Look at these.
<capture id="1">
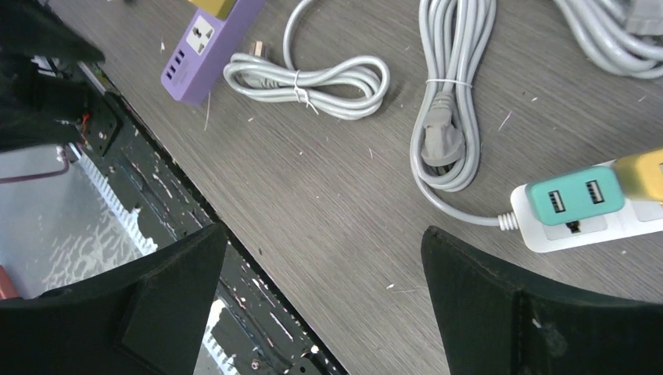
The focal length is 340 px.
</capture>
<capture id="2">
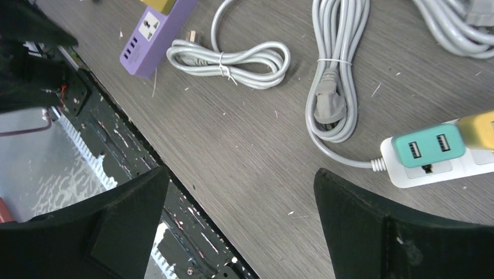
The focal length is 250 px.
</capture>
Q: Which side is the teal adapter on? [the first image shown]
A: Right
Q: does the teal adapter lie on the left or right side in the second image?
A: Right
